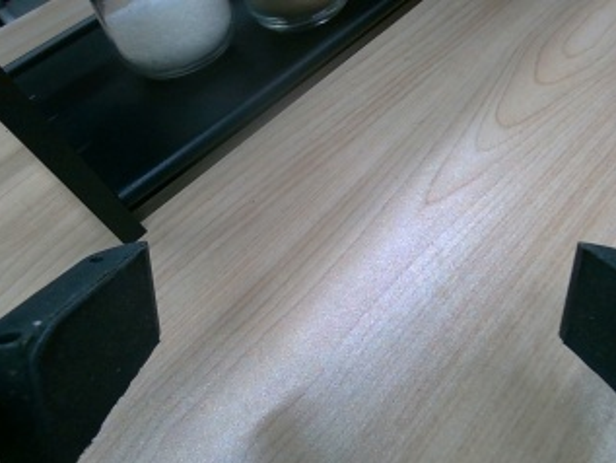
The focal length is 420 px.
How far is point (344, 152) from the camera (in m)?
0.171
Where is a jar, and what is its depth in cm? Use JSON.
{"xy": [170, 34], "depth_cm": 19.9}
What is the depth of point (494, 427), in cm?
10.0
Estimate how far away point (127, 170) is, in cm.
18.1
